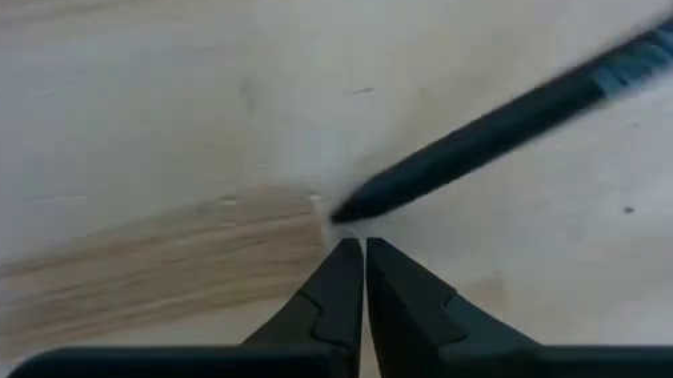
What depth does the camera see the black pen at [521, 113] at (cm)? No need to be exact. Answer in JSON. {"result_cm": 13}
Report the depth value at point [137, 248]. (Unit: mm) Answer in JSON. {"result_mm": 103}
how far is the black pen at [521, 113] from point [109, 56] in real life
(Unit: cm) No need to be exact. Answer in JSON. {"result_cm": 11}
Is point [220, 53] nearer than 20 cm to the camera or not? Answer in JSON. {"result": true}
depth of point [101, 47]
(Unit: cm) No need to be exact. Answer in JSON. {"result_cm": 10}
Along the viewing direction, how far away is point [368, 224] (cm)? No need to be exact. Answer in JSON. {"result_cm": 12}
